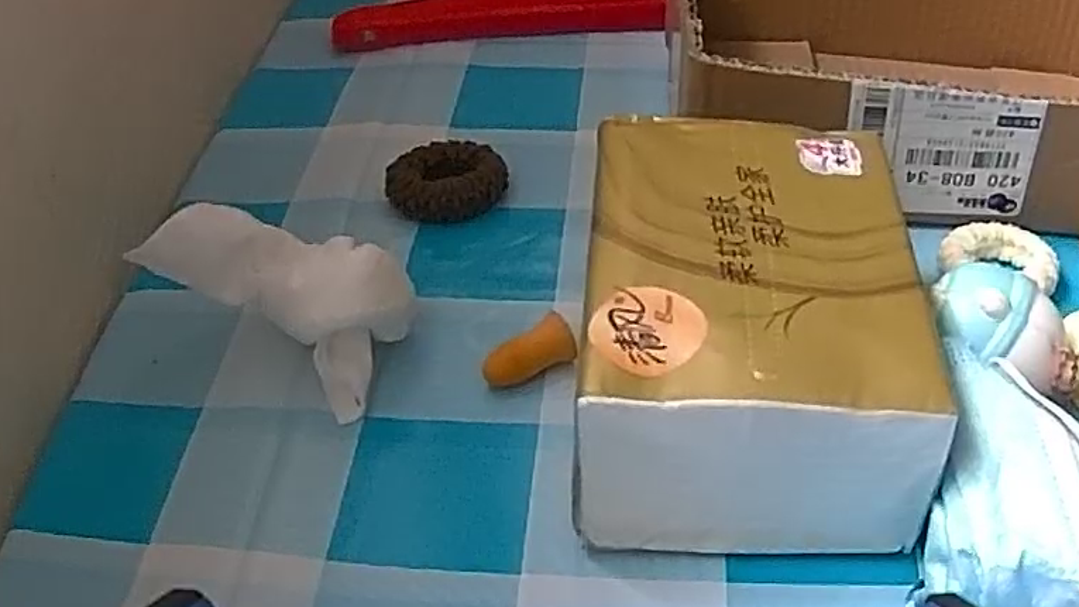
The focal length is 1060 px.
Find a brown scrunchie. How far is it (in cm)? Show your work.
Location: (433, 184)
Edges: (385, 181), (508, 181)
Apparent size = 508 - 385 = 123 px
Real size ≈ 4.7 cm
Depth = focal length × real size / apparent size = 1060 × 4.7 / 123 = 40.5 cm
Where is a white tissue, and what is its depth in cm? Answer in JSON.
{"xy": [339, 292], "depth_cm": 31.9}
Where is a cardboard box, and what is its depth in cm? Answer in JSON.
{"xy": [1052, 64], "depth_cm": 46.9}
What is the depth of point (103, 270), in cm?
36.5
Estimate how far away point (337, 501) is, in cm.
30.3
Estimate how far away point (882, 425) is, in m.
0.248
